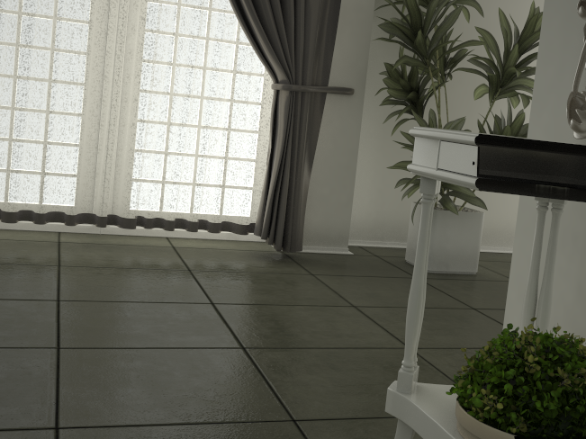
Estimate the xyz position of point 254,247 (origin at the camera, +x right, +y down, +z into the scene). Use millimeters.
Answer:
(-221, 162, 4625)

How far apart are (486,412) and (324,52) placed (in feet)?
10.2

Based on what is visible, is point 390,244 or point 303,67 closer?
point 303,67

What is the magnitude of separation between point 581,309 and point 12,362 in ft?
5.24

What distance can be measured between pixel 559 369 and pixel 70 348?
1.62 metres

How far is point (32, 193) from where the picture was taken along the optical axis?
4189mm

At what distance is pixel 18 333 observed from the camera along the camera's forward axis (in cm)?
266

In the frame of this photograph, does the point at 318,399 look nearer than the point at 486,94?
Yes

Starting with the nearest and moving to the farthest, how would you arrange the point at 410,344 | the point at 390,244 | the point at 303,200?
the point at 410,344 < the point at 303,200 < the point at 390,244

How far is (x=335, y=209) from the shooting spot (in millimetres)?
4677

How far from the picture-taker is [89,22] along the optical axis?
4.05 metres

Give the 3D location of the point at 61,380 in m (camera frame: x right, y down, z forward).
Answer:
(-0.64, 0.44, 2.28)

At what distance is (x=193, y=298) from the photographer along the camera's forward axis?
333 centimetres

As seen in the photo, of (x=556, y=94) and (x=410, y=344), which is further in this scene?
(x=556, y=94)

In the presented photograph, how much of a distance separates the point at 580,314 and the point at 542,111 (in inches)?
22.7

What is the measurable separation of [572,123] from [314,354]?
1.22 meters

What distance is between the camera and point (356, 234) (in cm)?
507

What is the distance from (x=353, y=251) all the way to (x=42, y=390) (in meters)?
2.85

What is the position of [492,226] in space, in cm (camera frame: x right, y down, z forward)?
(136, 5, 533)

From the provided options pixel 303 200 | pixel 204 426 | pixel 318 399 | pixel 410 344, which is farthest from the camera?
pixel 303 200

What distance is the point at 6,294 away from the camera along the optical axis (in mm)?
3117

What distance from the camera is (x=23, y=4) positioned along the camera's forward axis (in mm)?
3960

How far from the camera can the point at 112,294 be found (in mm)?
3263
